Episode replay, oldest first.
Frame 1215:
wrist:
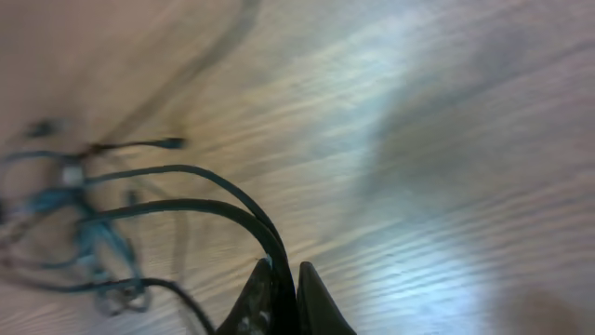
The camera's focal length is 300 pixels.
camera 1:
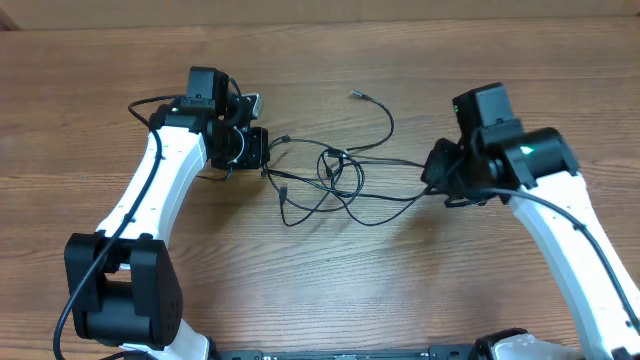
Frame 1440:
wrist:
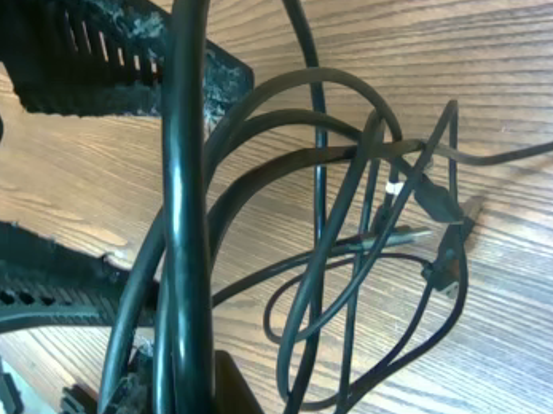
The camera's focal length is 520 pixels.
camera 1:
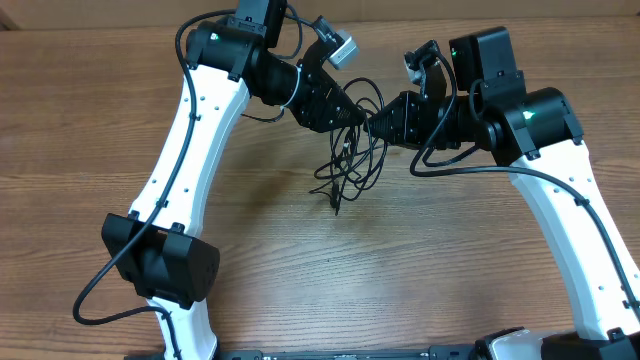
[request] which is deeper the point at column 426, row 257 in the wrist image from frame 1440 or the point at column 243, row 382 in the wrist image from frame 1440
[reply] the point at column 426, row 257 in the wrist image from frame 1440
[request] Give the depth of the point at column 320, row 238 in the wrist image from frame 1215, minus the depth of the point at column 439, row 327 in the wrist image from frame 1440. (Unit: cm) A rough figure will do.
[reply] -7cm
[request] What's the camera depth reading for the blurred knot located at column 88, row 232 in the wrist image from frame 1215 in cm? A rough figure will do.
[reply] 40cm
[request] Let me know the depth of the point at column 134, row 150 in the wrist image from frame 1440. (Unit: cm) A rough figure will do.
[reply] 55cm
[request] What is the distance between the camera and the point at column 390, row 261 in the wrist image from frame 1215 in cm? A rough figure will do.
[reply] 28cm
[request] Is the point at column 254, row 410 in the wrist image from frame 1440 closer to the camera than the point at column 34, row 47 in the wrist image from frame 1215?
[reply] yes
